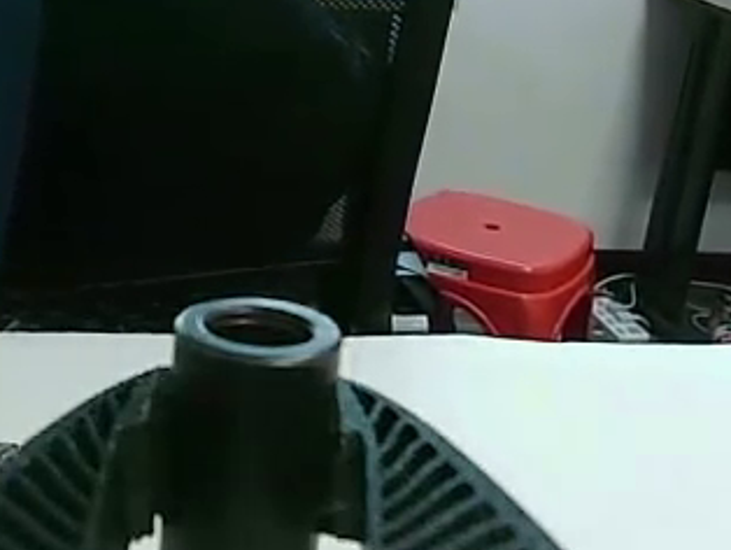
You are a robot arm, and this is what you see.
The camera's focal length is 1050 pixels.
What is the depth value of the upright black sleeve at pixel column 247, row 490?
127 mm
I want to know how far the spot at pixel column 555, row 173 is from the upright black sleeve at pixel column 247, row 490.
2648 mm
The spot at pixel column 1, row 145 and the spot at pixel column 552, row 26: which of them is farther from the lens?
the spot at pixel column 552, row 26
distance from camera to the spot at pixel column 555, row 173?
2712 mm
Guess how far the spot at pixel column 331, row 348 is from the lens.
130 mm
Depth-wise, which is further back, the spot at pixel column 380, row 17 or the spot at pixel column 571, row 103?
the spot at pixel column 571, row 103
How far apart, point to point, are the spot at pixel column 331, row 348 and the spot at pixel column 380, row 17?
637 mm
